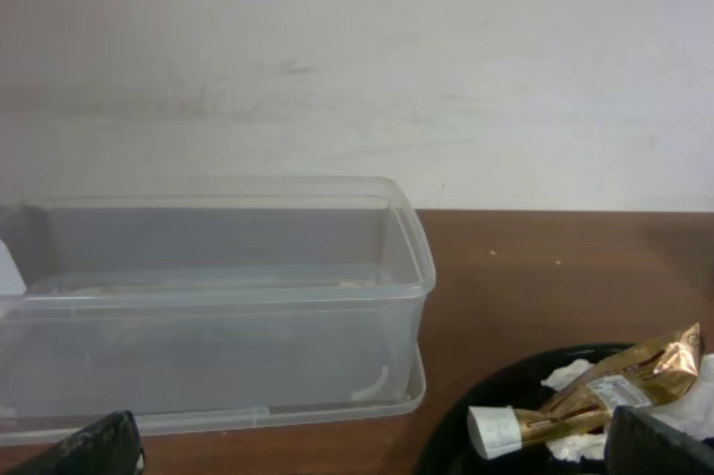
The lateral move that lines the hand up with the gold-brown wrapper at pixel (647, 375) is 6.7 inches to the right.
The gold-brown wrapper lies ahead of the gripper tips, along the gripper axis, by 6.6 inches.
